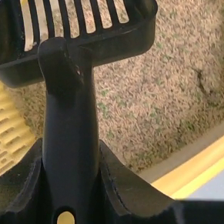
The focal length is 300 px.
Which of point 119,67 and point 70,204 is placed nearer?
point 70,204

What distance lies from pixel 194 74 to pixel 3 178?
0.33m

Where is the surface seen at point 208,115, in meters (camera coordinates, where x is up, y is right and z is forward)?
(-0.005, 0.115, 0.381)

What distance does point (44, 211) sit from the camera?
9.7 cm

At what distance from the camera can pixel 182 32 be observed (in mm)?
374

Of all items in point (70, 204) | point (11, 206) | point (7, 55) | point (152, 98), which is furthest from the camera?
point (152, 98)

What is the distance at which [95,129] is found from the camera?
4.70 inches

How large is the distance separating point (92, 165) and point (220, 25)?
1.066 ft

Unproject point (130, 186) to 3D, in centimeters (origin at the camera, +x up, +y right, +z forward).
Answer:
(-2.2, 0.5, 8.9)

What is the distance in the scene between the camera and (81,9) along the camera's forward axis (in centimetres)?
20.0

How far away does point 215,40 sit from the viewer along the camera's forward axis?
0.38m

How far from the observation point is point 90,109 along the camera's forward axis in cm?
12.4

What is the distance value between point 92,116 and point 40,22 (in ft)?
0.38

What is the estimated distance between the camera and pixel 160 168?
0.36 meters

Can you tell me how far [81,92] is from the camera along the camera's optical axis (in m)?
0.13

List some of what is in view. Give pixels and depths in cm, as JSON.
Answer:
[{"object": "black slotted plastic scoop", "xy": [71, 5], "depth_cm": 21.4}]

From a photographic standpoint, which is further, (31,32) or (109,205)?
(31,32)
